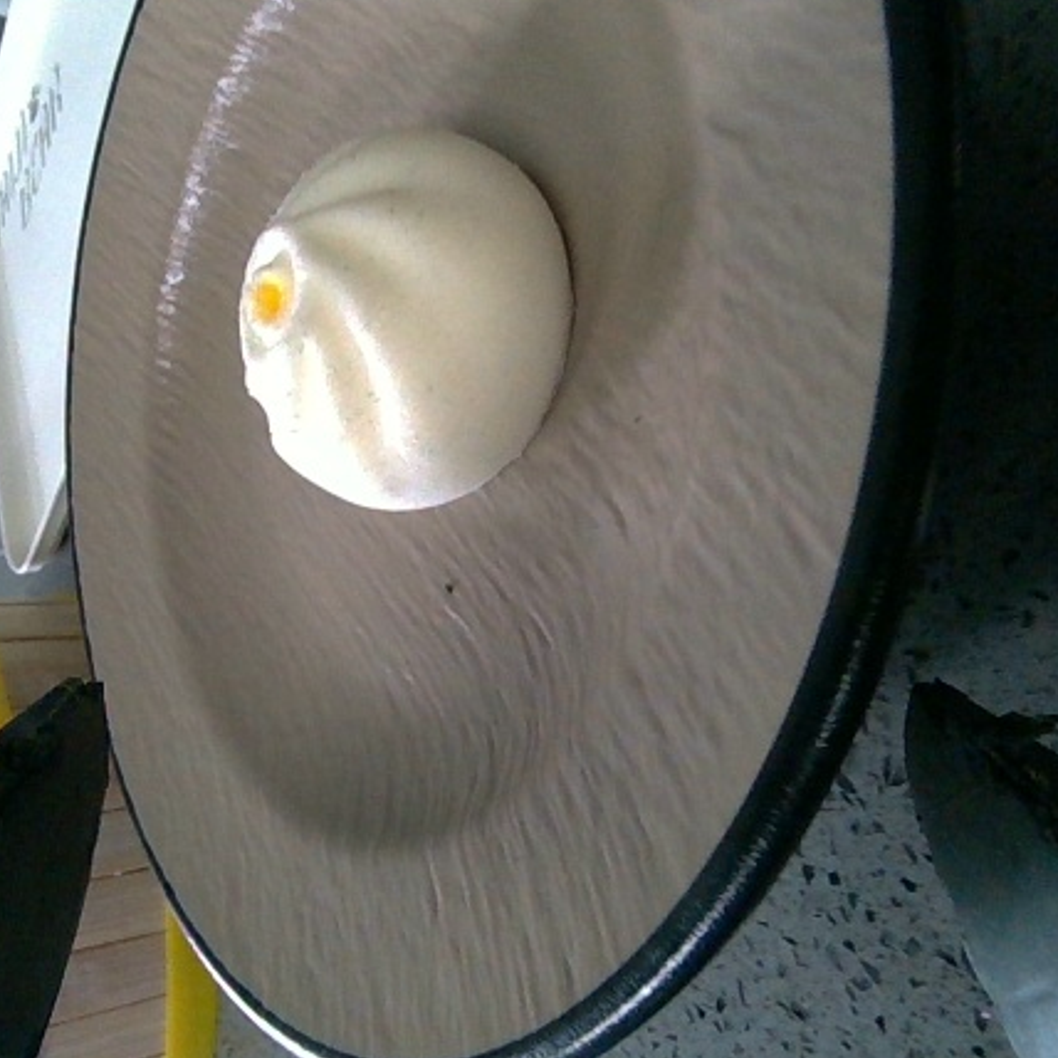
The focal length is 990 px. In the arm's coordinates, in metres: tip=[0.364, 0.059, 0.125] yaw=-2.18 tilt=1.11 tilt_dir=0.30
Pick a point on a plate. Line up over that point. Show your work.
Plate: pixel (648, 629)
Where the gripper would land: (616, 696)
Gap right in the image ≈ 0.002 m
Gap up in the image ≈ 0.008 m
Image right, in the arm's axes = (cos(yaw), sin(yaw)) = (cos(-2.18), sin(-2.18)) = (-0.572, -0.820)
Image up, in the arm's axes = (-sin(yaw), cos(yaw)) = (0.820, -0.572)
Move = gap right × image right + gap up × image up = 0.002 × (-0.572, -0.820) + 0.008 × (0.820, -0.572) = (0.005, -0.006) m
New position = tip + move = (0.364, 0.059) + (0.005, -0.006) = (0.369, 0.053) m
Length of the move = √(0.005² + (-0.006)²) = 0.008 m
Lined up already (within 0.02 m)? 0.008 < 0.02, so yes
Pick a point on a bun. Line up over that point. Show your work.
Bun: pixel (406, 322)
Where the gripper would land: (616, 696)
Gap right in the image ≈ -0.028 m
Gap up in the image ≈ 0.046 m
Image right, in the arm's axes = (cos(yaw), sin(yaw)) = (cos(-2.18), sin(-2.18)) = (-0.572, -0.820)
Image up, in the arm's axes = (-sin(yaw), cos(yaw)) = (0.820, -0.572)
Move = gap right × image right + gap up × image up = -0.028 × (-0.572, -0.820) + 0.046 × (0.820, -0.572) = (0.054, -0.003) m
New position = tip + move = (0.364, 0.059) + (0.054, -0.003) = (0.418, 0.056) m
Length of the move = √(0.054² + (-0.003)²) = 0.054 m
Lined up already (within 0.02 m)? 0.054 ≥ 0.02, so no
